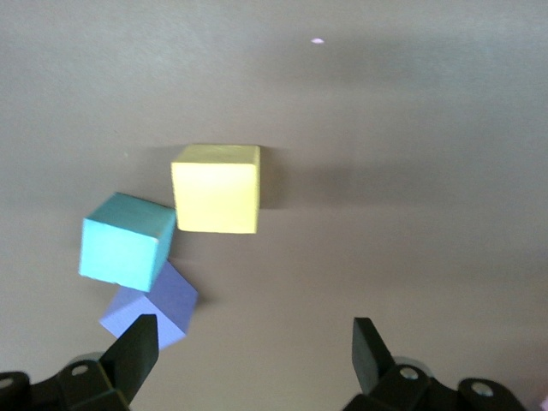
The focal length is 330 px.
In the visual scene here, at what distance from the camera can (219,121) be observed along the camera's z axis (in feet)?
0.966

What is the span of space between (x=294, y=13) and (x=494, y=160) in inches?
8.86

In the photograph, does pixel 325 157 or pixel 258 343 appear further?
pixel 258 343

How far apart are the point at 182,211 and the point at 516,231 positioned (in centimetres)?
33.4

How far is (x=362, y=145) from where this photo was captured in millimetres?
304

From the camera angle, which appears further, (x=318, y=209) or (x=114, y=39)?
(x=318, y=209)

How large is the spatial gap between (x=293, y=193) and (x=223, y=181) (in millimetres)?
88

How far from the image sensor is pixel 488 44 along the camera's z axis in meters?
0.269

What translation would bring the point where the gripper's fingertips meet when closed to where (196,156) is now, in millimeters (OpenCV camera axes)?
(-55, -105, 105)

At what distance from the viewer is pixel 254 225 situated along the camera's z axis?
0.894 ft

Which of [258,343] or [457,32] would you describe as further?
[258,343]

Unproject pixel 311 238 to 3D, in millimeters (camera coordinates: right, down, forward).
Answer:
(36, 30, 345)

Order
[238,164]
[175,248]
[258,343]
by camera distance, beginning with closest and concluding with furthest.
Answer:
[238,164], [175,248], [258,343]

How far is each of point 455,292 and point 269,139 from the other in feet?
0.896

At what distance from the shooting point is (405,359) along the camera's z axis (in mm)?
417

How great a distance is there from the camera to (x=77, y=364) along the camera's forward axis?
0.105 m

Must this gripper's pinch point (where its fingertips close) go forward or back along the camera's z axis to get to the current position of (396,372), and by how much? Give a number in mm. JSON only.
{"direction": "back", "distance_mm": 58}

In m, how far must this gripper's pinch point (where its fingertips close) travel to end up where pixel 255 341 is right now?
0.262

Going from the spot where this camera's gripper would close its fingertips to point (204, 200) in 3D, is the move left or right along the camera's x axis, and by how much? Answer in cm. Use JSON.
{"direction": "left", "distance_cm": 4.7}

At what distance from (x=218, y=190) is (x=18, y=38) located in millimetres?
204

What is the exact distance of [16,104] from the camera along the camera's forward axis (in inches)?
11.31

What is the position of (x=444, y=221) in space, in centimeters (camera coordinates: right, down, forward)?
(17.1, 1.2, 33.7)

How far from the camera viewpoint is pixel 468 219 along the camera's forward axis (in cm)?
33.6

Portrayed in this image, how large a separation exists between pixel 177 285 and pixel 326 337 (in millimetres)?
190

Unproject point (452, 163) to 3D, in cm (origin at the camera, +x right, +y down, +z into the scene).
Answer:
(16.6, -4.3, 31.1)

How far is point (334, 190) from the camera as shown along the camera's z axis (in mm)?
322

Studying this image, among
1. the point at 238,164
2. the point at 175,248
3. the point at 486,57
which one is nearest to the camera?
the point at 238,164
